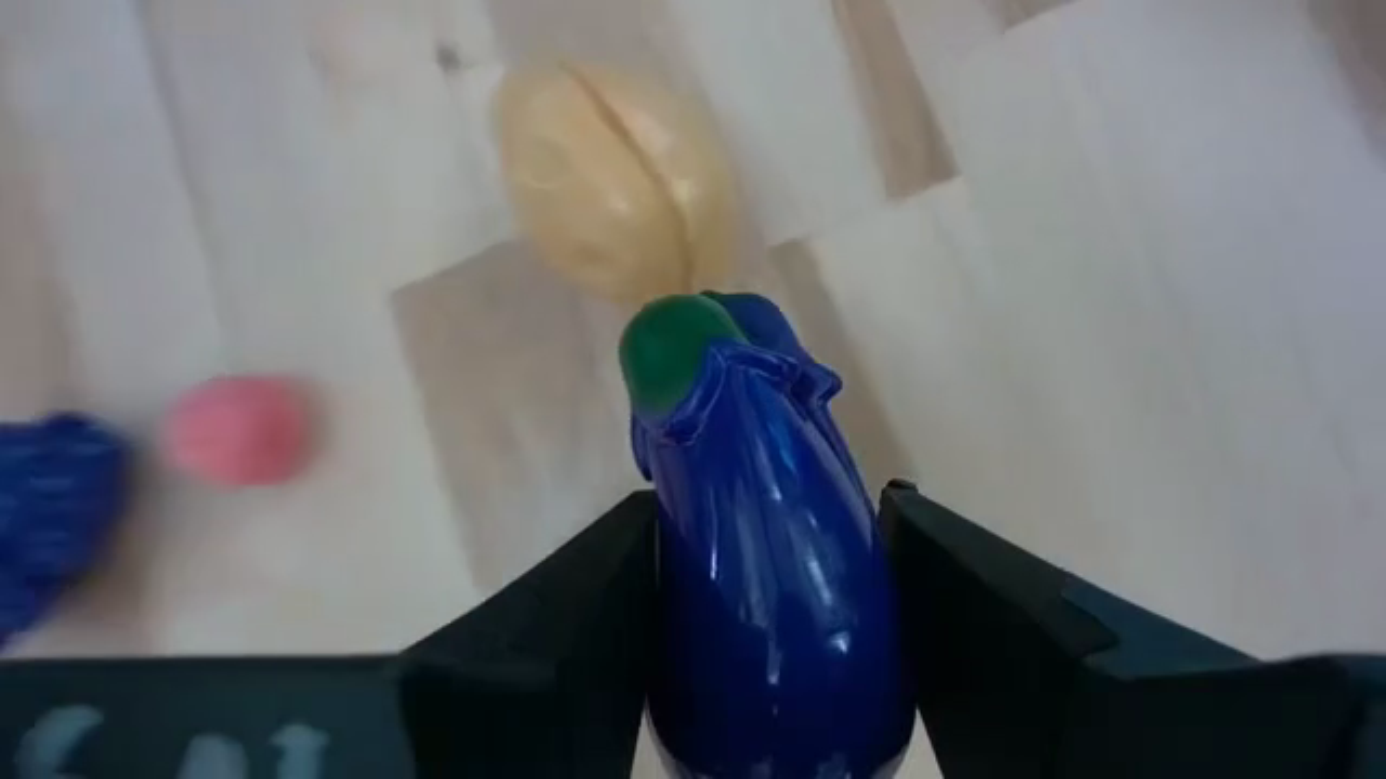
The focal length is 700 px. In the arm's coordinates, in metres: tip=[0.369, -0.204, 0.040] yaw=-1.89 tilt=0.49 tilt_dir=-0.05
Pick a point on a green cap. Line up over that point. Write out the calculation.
Green cap: at (681, 323)
Spot straight below the gripper: (765, 519)
Error right in the image ≈ -0.010 m
Error up in the image ≈ 0.028 m
Image right, in the arm's axes = (cos(yaw), sin(yaw)) = (cos(-1.89), sin(-1.89)) = (-0.314, -0.949)
Image up, in the arm's axes = (-sin(yaw), cos(yaw)) = (0.949, -0.314)
Move = error right × image right + error up × image up = -0.010 × (-0.314, -0.949) + 0.028 × (0.949, -0.314) = (0.030, 0.001) m
Target = tip + move = (0.369, -0.204) + (0.030, 0.001) = (0.399, -0.203) m
Distance to move = √(0.030² + 0.001²) = 0.030 m
Already lined up (within 0.02 m)? 0.030 ≥ 0.02, so no
